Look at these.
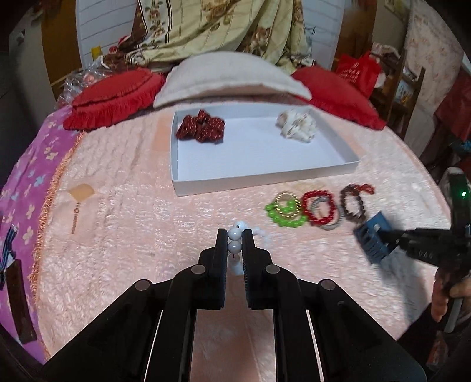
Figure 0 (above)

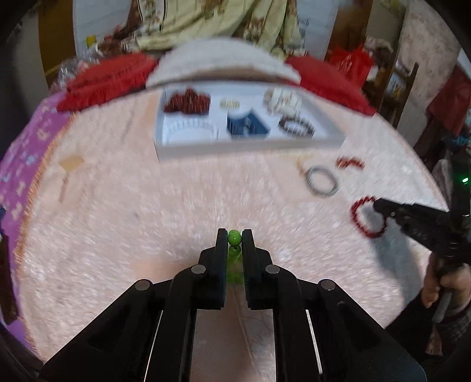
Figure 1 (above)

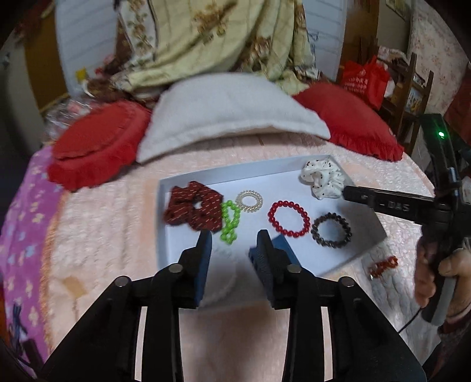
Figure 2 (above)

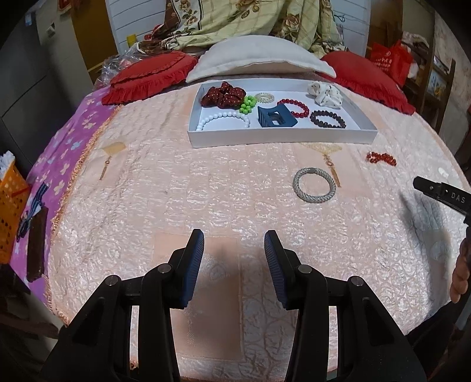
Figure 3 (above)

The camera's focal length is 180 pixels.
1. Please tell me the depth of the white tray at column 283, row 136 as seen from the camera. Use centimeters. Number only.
25.9
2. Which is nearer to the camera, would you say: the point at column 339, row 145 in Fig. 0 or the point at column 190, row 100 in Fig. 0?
point at column 339, row 145 in Fig. 0
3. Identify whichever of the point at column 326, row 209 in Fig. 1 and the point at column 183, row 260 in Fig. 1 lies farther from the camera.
point at column 326, row 209 in Fig. 1
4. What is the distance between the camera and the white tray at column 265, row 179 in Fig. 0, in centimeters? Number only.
25.7
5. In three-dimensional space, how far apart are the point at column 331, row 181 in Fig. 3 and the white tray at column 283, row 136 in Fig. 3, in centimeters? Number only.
9.7
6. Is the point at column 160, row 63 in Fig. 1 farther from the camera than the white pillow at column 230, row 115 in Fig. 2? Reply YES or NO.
YES
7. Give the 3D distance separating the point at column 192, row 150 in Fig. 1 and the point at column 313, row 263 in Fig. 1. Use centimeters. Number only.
20.9
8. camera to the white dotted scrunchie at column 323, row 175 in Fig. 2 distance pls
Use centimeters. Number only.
27.2
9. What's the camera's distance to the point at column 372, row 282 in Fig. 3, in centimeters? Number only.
13.8
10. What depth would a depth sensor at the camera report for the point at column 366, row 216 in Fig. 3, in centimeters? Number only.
18.6
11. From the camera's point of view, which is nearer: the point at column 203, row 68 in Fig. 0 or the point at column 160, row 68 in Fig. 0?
point at column 203, row 68 in Fig. 0
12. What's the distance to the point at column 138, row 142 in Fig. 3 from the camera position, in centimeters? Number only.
30.2
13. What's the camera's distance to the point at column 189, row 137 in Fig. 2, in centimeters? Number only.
34.2
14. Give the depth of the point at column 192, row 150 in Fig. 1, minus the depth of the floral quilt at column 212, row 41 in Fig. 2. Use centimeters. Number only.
-34.1
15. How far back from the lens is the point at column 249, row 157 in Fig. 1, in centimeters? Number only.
26.3
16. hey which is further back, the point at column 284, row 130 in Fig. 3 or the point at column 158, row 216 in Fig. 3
point at column 284, row 130 in Fig. 3
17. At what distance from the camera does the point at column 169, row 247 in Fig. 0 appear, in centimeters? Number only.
20.1
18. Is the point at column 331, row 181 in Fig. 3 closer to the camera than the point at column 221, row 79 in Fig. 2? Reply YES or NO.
YES
